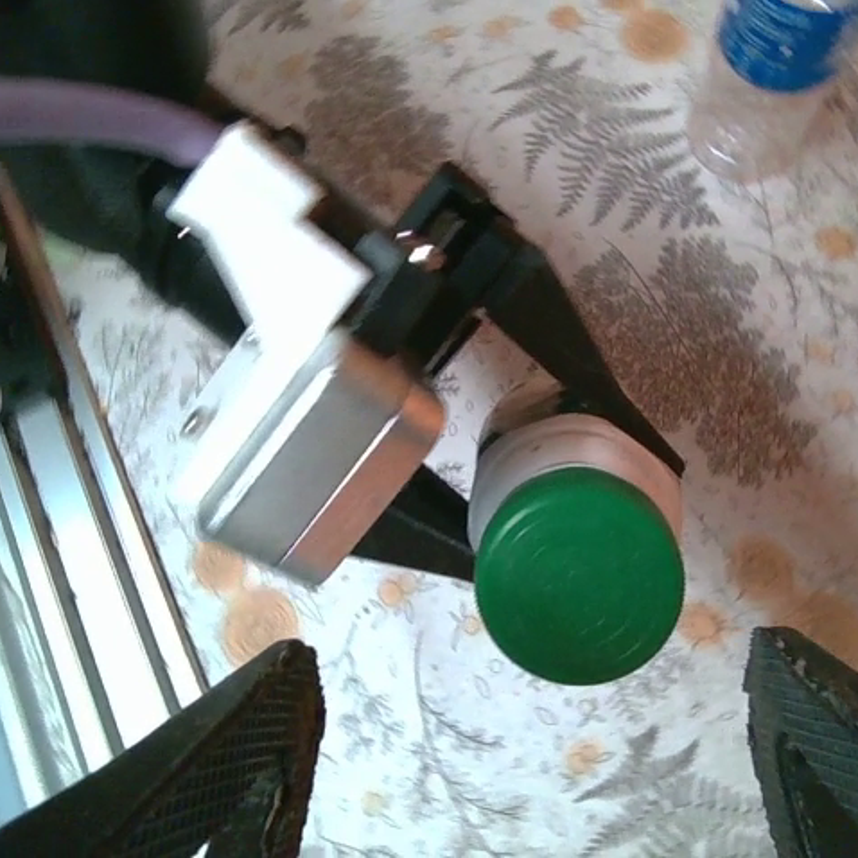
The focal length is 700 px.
On the horizontal interval spanning the centers of the green cap @ column 580, row 560 and the white bottle @ column 779, row 49, which end, left or right, is the white bottle @ column 779, row 49 at?
(a) right
(b) left

(a) right

With the origin at the white bottle @ column 779, row 49 and x increasing to the left in the image, is the green cap @ column 580, row 560's x coordinate negative or positive?
(a) positive
(b) negative

(a) positive

